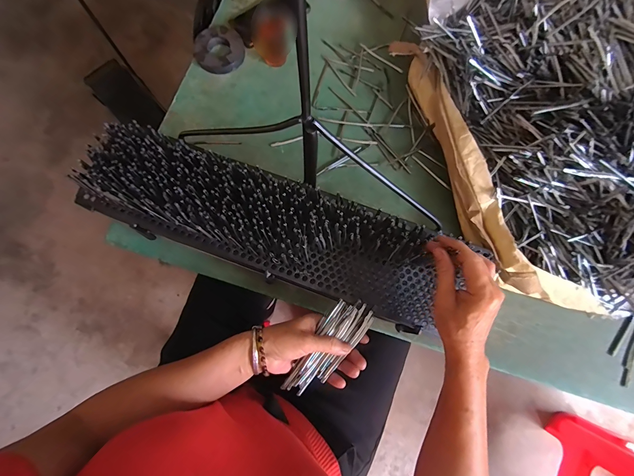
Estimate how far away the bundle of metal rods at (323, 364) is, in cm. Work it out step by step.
Edges: (361, 301), (296, 395)
Real span ~ 14.9 cm
Span in pixels = sqrt((361 - 296)**2 + (395 - 301)**2) = 114 px
Focal length ~ 300 px
Depth = focal length * real span / span in pixels = 300 * 14.9 / 114 = 39.2 cm
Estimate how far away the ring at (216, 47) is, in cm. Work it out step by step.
Edges: (193, 50), (245, 50)
Real span ~ 10.2 cm
Span in pixels = 245 - 193 = 52 px
Depth = focal length * real span / span in pixels = 300 * 10.2 / 52 = 58.8 cm
